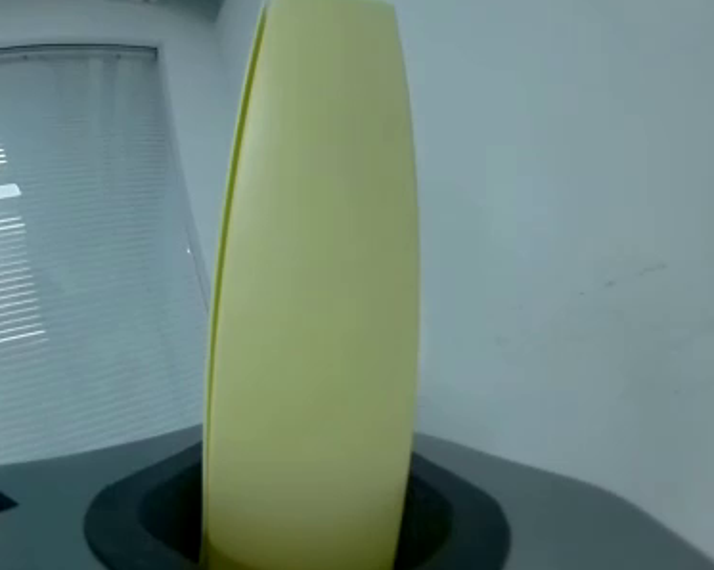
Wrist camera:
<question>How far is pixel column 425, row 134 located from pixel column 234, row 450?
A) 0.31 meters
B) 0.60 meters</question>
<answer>B</answer>
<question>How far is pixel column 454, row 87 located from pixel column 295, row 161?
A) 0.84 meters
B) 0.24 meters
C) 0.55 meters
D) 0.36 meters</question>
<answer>C</answer>
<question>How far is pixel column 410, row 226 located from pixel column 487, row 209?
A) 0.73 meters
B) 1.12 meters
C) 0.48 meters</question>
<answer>C</answer>
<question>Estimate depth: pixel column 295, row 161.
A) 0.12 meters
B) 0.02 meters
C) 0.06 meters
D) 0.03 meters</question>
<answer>C</answer>
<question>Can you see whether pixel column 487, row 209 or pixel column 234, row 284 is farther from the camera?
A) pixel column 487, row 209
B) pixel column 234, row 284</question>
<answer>A</answer>
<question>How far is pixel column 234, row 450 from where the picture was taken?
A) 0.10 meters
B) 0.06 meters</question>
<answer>B</answer>
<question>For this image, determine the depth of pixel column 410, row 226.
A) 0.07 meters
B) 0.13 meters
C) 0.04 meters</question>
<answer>A</answer>
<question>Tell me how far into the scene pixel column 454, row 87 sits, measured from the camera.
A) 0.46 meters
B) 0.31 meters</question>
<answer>A</answer>
